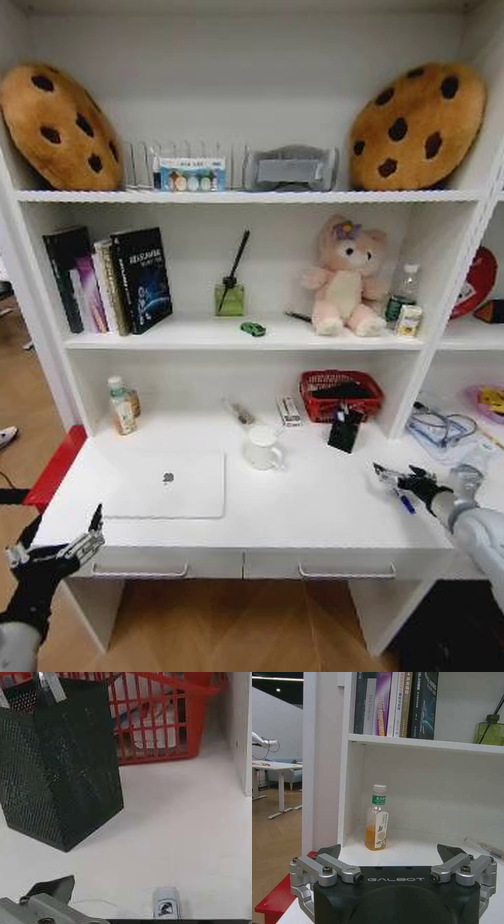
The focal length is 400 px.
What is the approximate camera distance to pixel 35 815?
0.31 meters

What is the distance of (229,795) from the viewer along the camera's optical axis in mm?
345

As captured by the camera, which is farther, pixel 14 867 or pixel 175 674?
pixel 175 674

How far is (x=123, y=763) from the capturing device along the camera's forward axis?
0.41 metres

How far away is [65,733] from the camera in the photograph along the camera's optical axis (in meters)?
0.28

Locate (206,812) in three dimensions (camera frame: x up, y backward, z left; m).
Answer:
(-0.012, -0.329, -0.066)

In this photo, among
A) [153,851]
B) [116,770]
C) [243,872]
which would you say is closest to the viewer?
[243,872]

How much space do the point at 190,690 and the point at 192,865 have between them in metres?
0.16

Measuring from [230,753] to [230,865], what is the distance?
0.17 m

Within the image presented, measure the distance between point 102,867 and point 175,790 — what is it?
0.11 m

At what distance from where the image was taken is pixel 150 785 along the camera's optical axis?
0.38 meters

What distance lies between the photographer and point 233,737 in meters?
0.39

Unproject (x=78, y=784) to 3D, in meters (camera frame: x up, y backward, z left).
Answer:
(0.010, -0.300, 0.035)

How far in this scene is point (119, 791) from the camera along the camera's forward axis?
1.109 ft

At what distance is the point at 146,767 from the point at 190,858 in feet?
0.49

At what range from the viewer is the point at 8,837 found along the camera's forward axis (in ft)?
1.08

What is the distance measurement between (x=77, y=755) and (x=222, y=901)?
0.14 metres

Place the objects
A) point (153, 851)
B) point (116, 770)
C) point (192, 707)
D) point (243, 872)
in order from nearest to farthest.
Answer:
point (243, 872) < point (153, 851) < point (116, 770) < point (192, 707)

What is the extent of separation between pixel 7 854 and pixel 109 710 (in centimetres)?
13.4

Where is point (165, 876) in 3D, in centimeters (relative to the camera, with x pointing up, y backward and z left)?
(-5.3, -27.0, -2.6)

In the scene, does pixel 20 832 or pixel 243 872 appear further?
pixel 20 832

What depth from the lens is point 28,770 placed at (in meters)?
0.28

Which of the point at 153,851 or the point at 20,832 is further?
the point at 20,832
